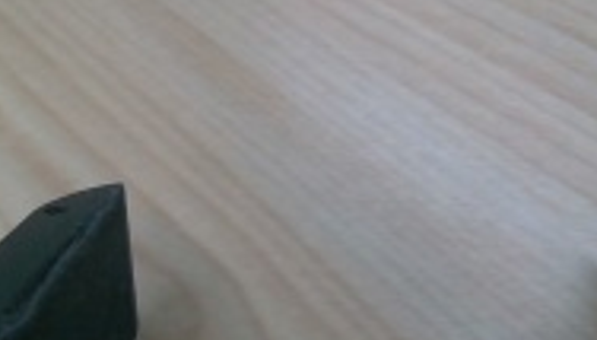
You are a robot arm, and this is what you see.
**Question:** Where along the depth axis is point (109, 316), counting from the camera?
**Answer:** approx. 8.2cm

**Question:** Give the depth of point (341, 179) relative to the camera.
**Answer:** approx. 11.5cm

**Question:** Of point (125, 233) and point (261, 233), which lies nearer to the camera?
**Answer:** point (125, 233)

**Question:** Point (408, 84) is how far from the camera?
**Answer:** approx. 12.3cm

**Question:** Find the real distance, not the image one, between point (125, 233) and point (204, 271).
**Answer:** approx. 2.3cm

